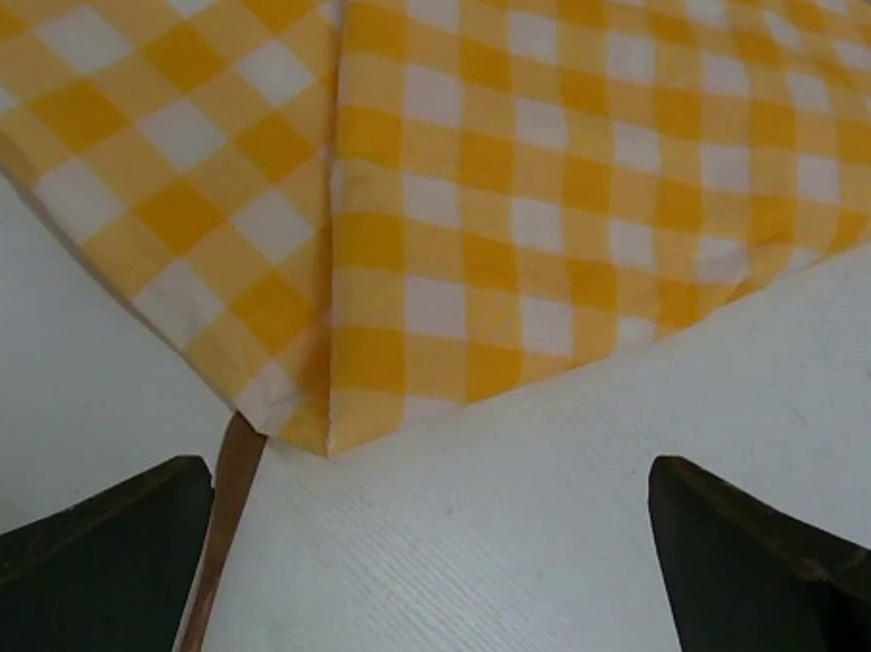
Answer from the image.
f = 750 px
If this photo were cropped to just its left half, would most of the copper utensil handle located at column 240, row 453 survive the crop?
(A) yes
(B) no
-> A
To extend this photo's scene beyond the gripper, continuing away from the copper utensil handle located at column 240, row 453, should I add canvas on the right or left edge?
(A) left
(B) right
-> B
